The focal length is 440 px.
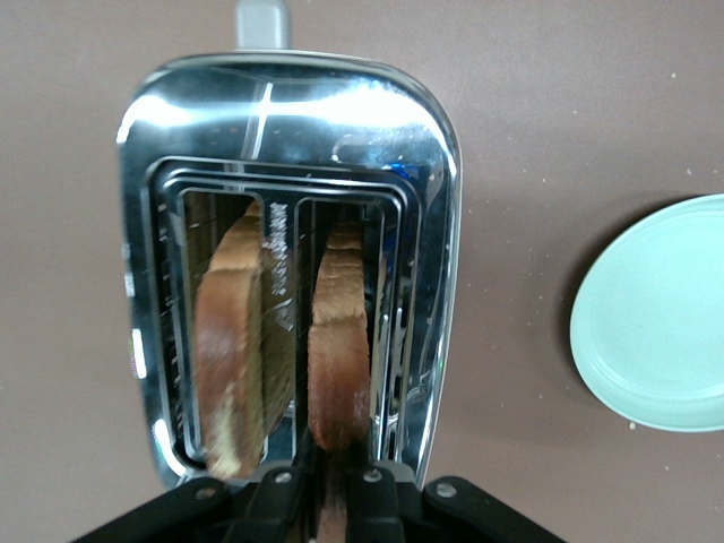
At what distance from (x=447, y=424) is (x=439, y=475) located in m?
0.062

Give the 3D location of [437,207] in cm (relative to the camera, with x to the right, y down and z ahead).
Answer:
(2.9, -2.7, 17.6)

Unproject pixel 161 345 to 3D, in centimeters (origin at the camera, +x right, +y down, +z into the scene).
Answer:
(-9.6, 3.3, 20.5)

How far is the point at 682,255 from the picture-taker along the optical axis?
333 millimetres

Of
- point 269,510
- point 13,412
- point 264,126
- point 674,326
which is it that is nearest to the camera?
point 269,510

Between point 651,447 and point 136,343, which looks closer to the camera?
point 136,343

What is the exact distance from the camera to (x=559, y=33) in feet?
1.005

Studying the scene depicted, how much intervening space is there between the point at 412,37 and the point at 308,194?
8.15 inches

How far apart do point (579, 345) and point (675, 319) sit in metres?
0.079

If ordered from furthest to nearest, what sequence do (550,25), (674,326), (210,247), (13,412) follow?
1. (13,412)
2. (674,326)
3. (550,25)
4. (210,247)

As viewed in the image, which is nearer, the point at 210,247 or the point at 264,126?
the point at 264,126

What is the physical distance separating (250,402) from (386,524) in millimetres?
97

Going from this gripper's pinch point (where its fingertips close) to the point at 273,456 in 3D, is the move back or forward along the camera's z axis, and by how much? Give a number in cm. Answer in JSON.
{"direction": "forward", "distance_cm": 6.2}

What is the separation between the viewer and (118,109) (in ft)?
1.178

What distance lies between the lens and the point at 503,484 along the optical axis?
0.434m

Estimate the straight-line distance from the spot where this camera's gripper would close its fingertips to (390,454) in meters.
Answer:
0.060

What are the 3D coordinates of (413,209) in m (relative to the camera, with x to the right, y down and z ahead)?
(0.019, -0.027, 0.176)

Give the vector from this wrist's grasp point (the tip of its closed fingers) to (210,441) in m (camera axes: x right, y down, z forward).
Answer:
(-0.049, 0.001, 0.002)

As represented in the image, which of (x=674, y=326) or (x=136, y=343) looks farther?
(x=674, y=326)

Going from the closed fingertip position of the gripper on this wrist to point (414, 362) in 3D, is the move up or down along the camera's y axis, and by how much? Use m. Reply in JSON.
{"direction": "up", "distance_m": 0.023}

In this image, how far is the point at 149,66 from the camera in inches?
13.60

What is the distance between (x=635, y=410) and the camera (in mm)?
372

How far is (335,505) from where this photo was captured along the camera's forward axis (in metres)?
0.134

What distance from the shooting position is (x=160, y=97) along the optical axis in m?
0.170

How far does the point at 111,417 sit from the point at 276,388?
0.356 m

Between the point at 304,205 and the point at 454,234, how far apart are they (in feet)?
0.208

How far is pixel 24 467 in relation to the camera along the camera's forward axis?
1.661 feet
